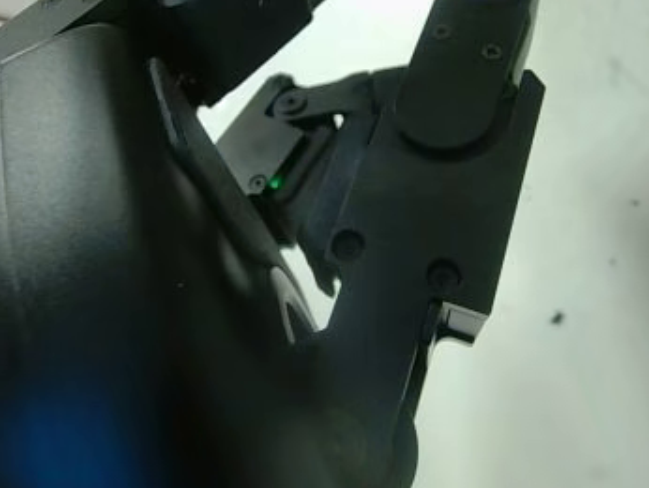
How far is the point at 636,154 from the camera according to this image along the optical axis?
138 mm

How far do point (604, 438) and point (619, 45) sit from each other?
0.100m

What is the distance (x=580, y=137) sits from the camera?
15.3cm

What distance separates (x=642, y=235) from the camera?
0.445ft

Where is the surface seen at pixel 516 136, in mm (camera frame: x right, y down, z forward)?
(29, -16, 82)

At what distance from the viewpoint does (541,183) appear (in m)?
0.164

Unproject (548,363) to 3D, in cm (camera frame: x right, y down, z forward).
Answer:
(6.1, 3.2, 15.8)

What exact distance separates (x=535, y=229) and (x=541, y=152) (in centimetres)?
2.3

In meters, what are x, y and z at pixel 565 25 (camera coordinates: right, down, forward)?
(0.073, -0.066, 0.162)

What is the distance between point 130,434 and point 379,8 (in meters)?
0.285

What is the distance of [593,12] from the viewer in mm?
152

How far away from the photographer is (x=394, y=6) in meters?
0.276

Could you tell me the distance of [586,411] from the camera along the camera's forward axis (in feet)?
0.480

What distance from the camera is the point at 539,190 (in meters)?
0.165

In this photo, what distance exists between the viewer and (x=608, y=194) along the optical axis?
0.144m
